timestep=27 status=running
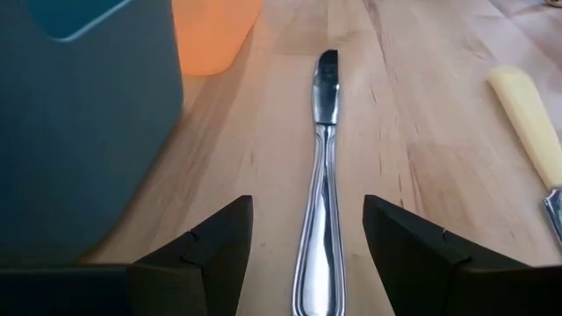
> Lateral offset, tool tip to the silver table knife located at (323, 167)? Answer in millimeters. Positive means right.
11
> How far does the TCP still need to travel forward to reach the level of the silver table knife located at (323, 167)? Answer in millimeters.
43
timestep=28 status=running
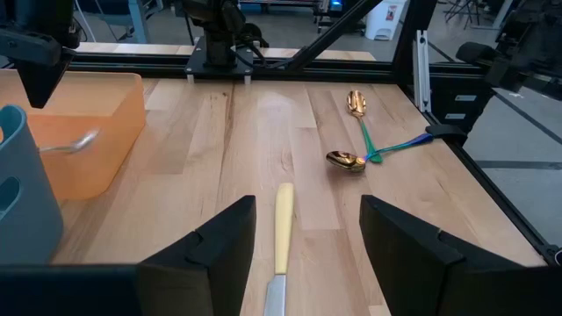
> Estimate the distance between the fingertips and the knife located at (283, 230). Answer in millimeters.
181
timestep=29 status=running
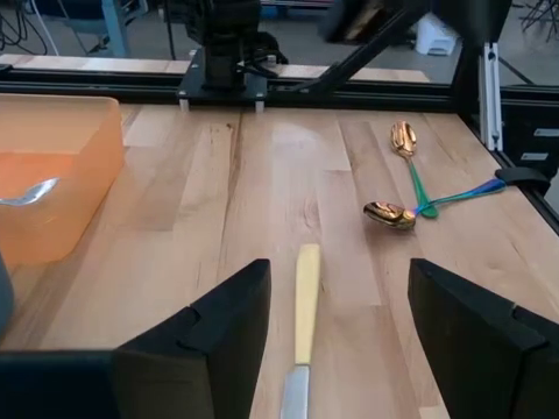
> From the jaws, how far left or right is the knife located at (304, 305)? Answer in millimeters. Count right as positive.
-13
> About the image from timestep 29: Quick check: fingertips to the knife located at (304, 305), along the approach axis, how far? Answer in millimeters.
150
